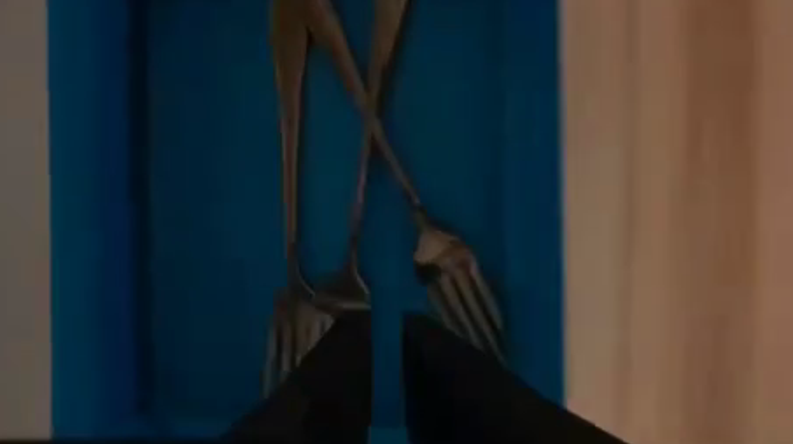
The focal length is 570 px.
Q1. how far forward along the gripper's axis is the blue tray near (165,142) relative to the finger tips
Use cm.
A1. 17 centimeters

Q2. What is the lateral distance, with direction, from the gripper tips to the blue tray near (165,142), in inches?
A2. 4 inches to the left

